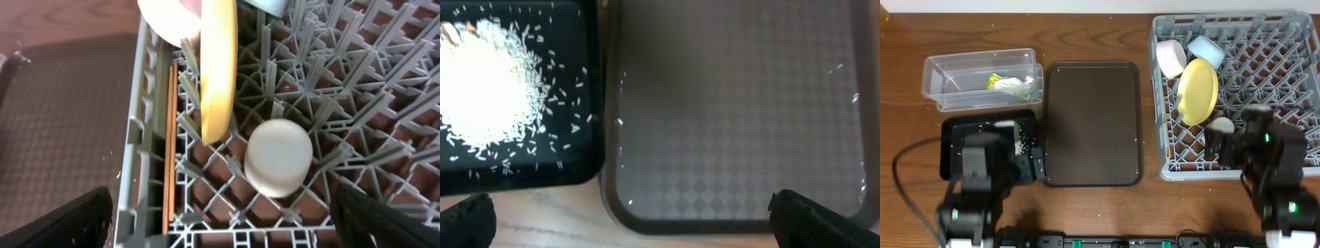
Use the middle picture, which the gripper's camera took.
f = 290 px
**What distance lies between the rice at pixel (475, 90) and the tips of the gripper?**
The gap is 22.5 cm.

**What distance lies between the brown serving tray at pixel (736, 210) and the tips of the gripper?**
The gap is 22.8 cm.

